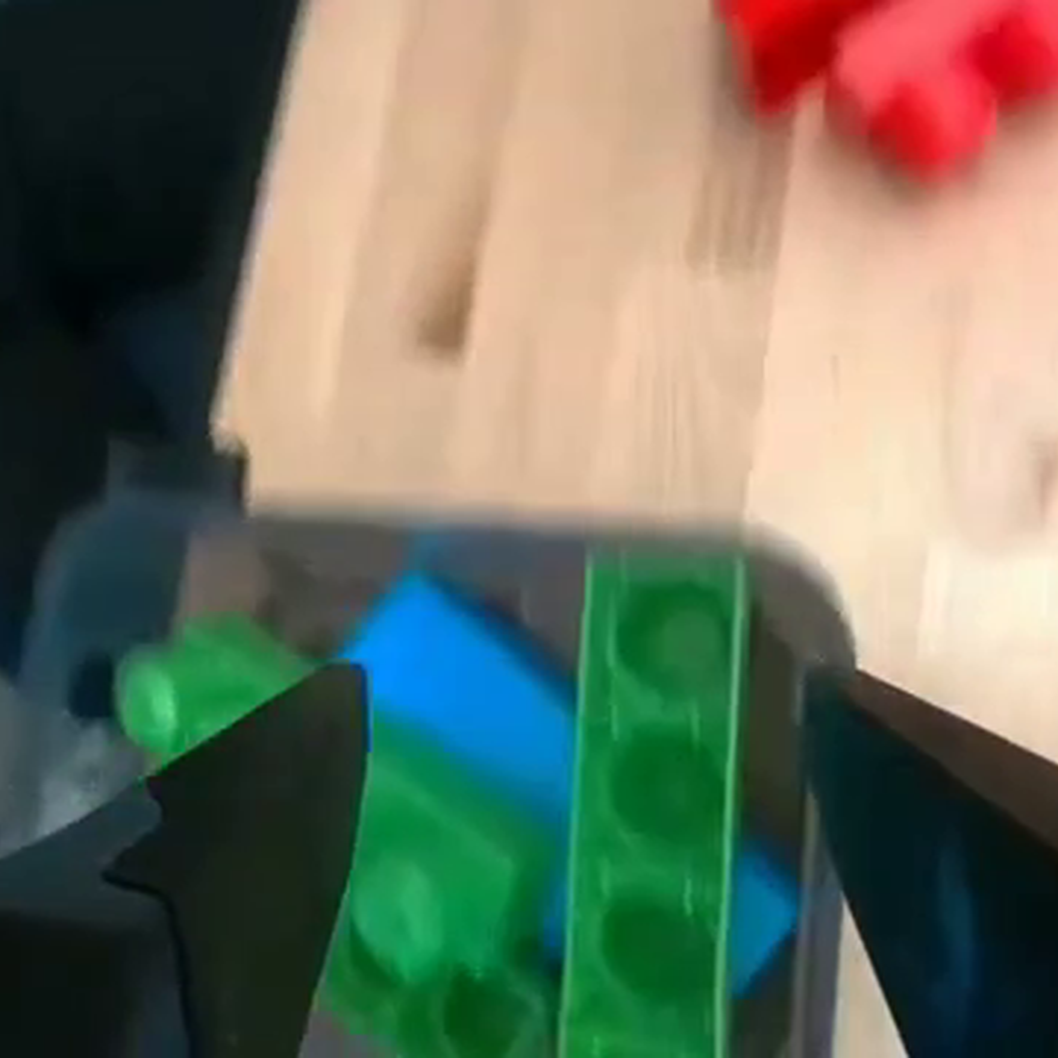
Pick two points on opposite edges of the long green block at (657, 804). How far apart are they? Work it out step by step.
Actual size ≈ 3.3 cm
Opposite edges: (575, 800), (739, 808)
Size in pixels = √((739 − 575)² + (808 − 800)²) = 164 px
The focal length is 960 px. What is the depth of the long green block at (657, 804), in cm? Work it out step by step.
Distance = focal length × actual size / size in pixels = 960 × 3.3 / 164 = 19.3 cm
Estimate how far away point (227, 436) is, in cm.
33.4
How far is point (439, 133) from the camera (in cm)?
32.4
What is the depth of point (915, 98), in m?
0.24
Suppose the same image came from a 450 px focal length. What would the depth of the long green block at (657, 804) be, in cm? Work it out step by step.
Distance = focal length × actual size / size in pixels = 450 × 3.3 / 164 = 9.1 cm
